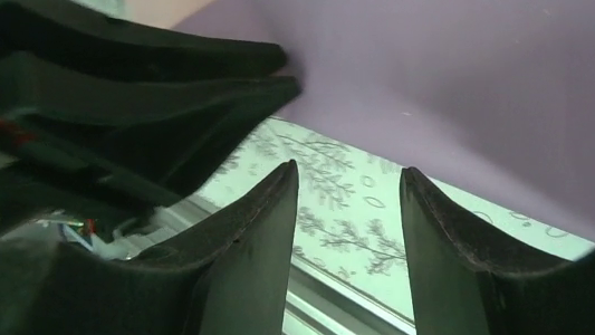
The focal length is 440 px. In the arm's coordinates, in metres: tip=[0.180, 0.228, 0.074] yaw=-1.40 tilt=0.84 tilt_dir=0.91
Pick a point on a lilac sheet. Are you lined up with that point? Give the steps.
Lilac sheet: pixel (488, 17)
Going straight down, the gripper lands at: (429, 132)
Gap right in the image ~ 0.023 m
Gap up in the image ~ 0.051 m
Image right, in the arm's axes = (cos(yaw), sin(yaw)) = (cos(-1.40), sin(-1.40)) = (0.170, -0.985)
Image up, in the arm's axes = (-sin(yaw), cos(yaw)) = (0.985, 0.170)
Move = gap right * image right + gap up * image up = 0.023 * (0.170, -0.985) + 0.051 * (0.985, 0.170) = (0.054, -0.014) m
Target = tip + move = (0.180, 0.228) + (0.054, -0.014) = (0.234, 0.214) m
Length of the move = sqrt(0.054**2 + (-0.014)**2) = 0.056 m
Lined up (within 0.02 m)? 0.056 >= 0.02, so no
